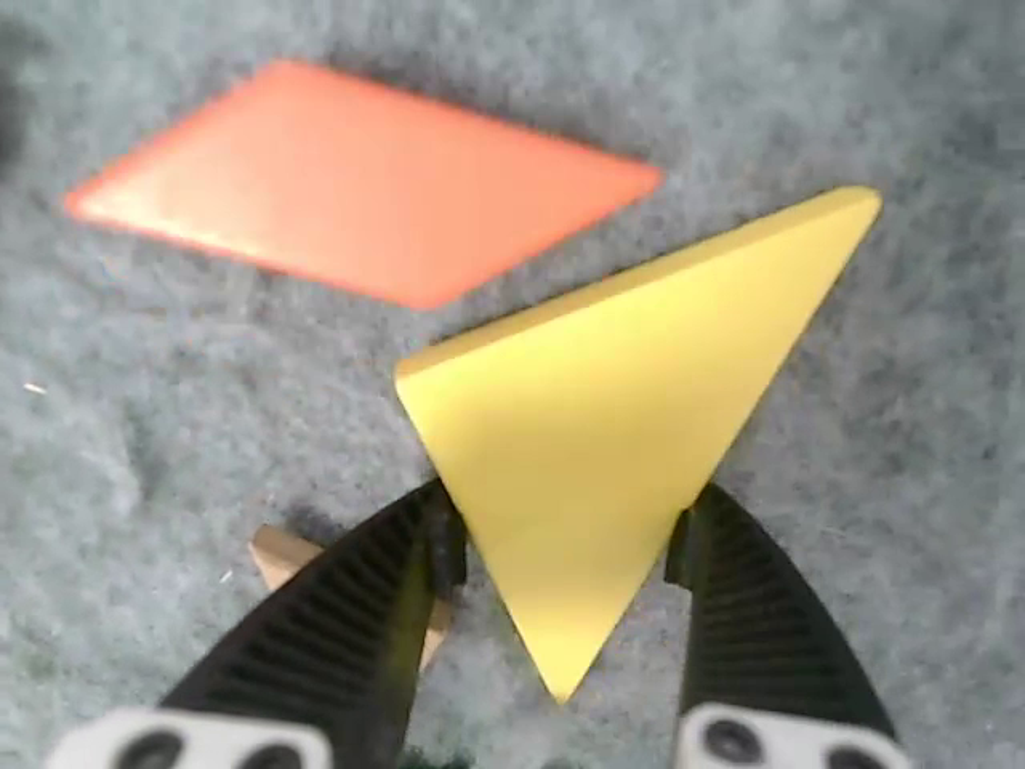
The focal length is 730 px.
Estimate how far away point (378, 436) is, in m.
0.12
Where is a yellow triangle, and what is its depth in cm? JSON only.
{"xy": [610, 433], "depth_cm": 10.9}
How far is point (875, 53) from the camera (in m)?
0.10
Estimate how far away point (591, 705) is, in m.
0.14
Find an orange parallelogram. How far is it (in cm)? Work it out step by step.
Position in the image: (362, 201)
Endpoints: (336, 285), (388, 88)
Size in the image = √((388 - 336)² + (285 - 88)²) = 204 px
Actual size ≈ 2.6 cm
Distance from the camera = focal length × actual size / size in the image = 730 × 2.6 / 204 = 9.3 cm
